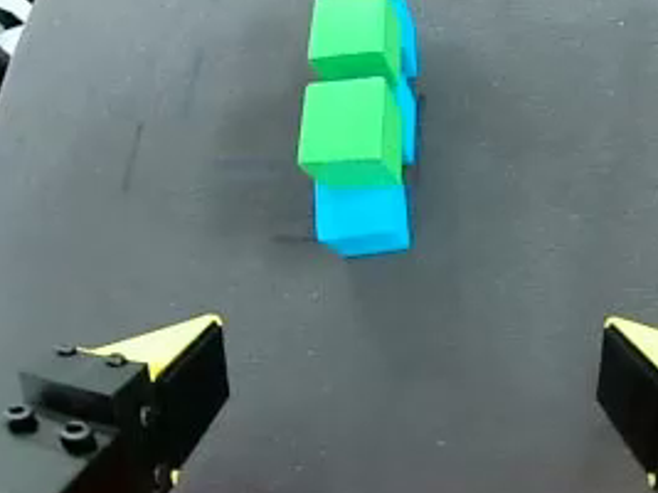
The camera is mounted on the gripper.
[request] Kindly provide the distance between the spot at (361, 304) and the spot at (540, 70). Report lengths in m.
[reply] 0.132
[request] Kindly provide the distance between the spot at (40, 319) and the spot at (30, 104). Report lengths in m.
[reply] 0.161
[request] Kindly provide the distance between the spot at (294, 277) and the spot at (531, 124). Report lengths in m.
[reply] 0.124
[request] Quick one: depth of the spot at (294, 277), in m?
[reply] 0.231
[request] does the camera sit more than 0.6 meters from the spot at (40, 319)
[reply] No
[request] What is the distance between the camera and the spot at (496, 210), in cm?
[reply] 20.6
